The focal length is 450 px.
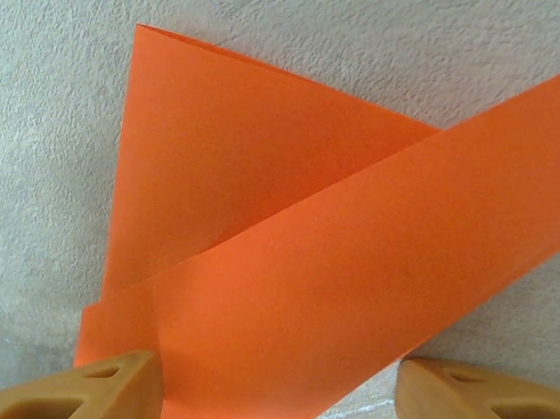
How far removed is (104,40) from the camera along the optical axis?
0.074 metres

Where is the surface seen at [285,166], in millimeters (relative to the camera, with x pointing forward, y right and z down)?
(72, 1, -7)

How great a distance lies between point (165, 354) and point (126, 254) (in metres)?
0.022

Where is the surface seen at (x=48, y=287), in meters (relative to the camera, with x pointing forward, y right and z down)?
(0.105, -0.054, 0.018)

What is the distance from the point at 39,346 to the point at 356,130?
3.98 inches

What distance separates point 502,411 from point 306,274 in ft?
0.123

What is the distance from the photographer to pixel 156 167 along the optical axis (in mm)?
79

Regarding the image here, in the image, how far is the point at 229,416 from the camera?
91 mm

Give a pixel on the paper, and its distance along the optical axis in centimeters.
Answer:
[264,189], 7.5 centimeters

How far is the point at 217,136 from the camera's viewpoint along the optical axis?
0.241 ft

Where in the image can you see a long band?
(400,235)

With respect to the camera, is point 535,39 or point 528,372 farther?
point 528,372

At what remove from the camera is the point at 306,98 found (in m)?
0.068

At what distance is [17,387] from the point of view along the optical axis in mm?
74

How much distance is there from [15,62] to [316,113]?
55 millimetres

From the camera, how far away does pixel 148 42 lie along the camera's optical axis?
0.072 m

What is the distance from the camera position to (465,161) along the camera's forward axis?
62mm

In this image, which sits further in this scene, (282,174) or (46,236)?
(46,236)
